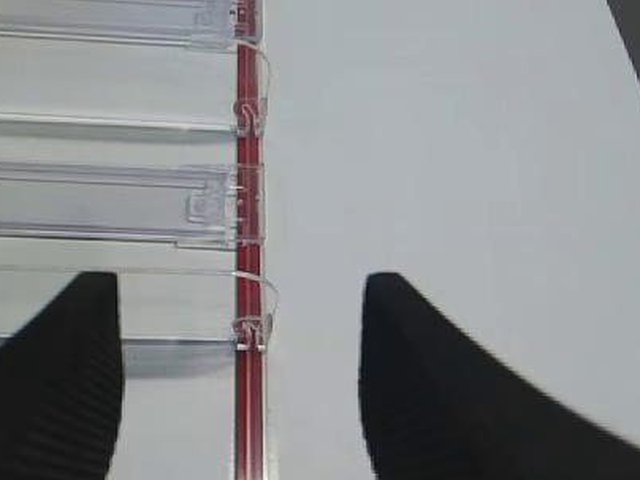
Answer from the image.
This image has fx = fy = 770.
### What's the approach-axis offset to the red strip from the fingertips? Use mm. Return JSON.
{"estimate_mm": 124}

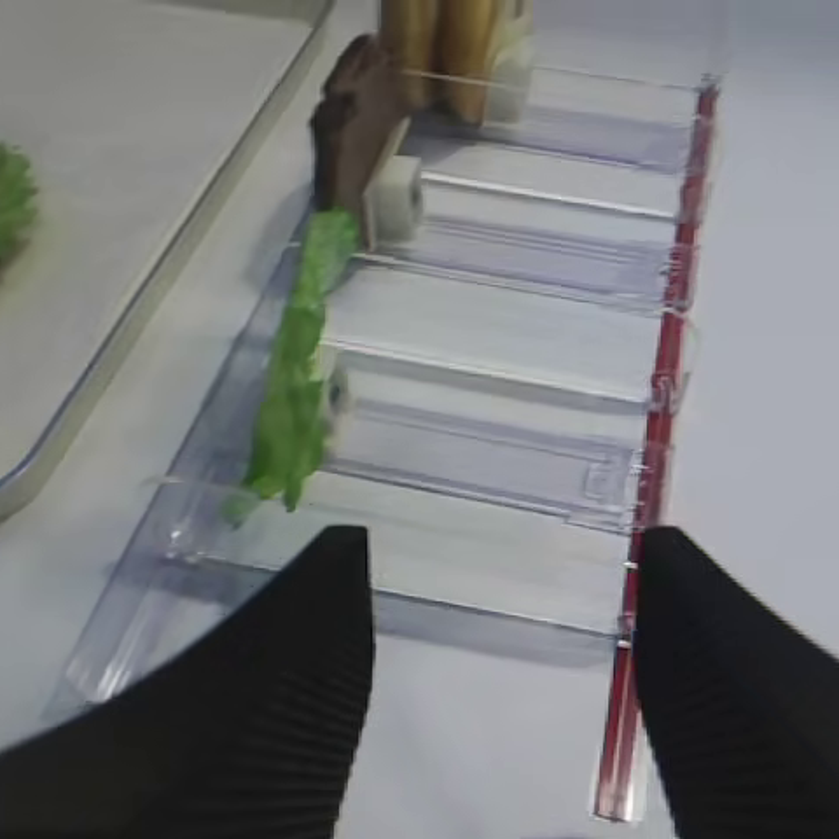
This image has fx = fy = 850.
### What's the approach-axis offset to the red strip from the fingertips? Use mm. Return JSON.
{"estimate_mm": 107}

